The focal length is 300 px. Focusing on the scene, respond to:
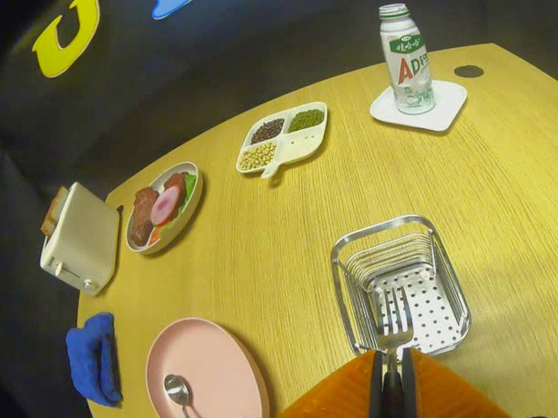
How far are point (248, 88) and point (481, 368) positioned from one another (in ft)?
2.275

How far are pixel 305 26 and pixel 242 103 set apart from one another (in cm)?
24.0

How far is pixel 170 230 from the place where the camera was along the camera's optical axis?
46.0cm

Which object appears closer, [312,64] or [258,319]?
[258,319]

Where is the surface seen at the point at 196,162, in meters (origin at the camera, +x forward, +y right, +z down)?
(0.632, -0.187, -0.116)

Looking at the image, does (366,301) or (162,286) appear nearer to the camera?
(366,301)

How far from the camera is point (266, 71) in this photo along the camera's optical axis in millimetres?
593

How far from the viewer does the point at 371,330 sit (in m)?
0.223

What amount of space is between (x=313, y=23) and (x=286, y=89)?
0.614 feet

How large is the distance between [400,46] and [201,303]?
44.7 centimetres

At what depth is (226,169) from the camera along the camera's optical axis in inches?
21.47

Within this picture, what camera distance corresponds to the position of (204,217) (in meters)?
0.476

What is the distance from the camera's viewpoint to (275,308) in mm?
305

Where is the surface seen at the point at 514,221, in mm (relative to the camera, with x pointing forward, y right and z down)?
(225, 227, 9)

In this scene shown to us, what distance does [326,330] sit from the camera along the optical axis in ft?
0.853

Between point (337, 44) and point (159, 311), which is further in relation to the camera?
point (337, 44)

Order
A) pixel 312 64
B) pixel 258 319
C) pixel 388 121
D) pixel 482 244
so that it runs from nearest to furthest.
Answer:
pixel 482 244, pixel 258 319, pixel 388 121, pixel 312 64

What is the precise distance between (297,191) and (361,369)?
0.319 meters

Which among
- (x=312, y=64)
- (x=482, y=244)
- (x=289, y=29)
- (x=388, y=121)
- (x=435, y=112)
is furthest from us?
(x=312, y=64)

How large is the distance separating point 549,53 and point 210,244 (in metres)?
0.863

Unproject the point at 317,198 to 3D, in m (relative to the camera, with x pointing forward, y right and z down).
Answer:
(0.380, 0.048, -0.015)

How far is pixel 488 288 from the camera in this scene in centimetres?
20.2

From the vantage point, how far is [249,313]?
0.316 metres
